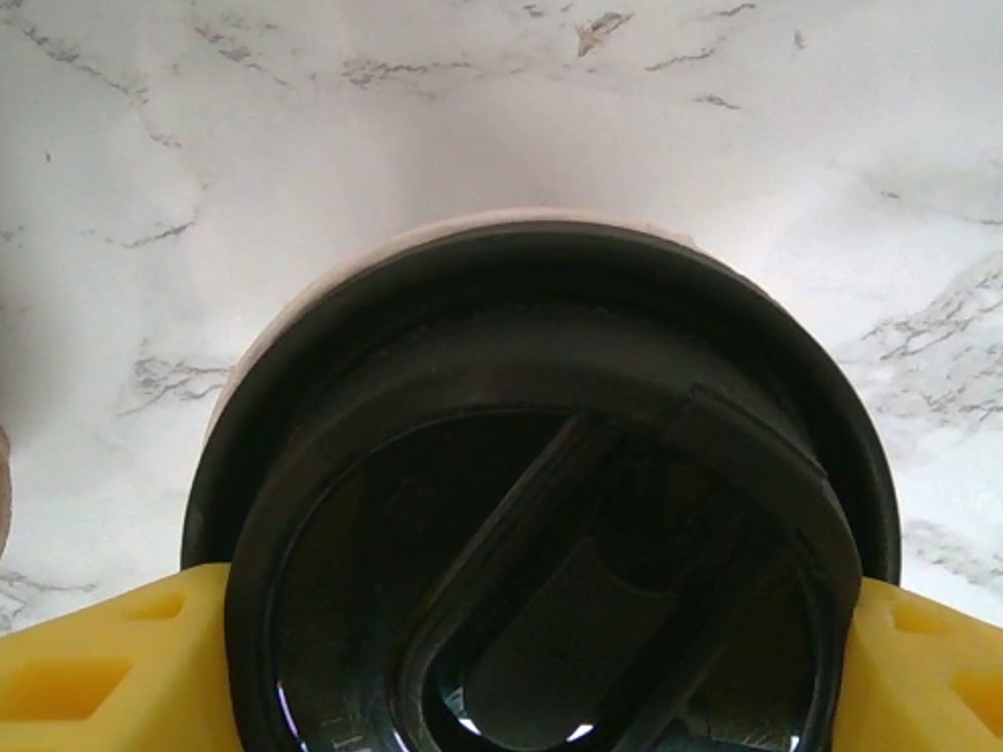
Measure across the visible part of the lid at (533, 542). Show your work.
Real span ≈ 8.6 cm
Edge pixels: (187, 540), (896, 546)
Apparent span = √((896 - 187)² + (546 - 540)²) = 709 px
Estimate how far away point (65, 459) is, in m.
0.21
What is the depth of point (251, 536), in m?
0.08
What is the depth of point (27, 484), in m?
0.22
